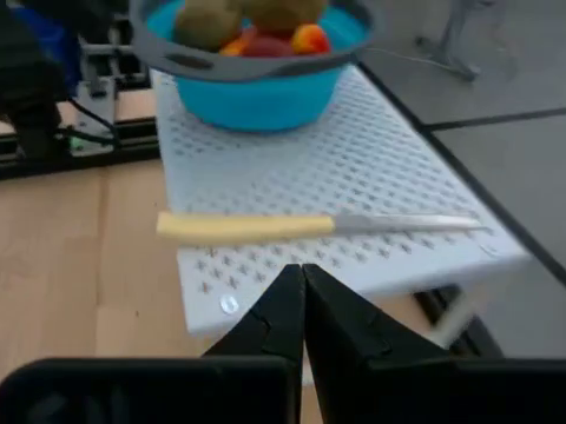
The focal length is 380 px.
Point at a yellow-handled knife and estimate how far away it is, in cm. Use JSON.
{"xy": [272, 224], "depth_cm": 24.1}
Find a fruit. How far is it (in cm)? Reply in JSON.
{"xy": [263, 42], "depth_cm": 28.7}
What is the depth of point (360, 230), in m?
0.250
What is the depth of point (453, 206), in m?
0.269
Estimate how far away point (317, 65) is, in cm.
24.7
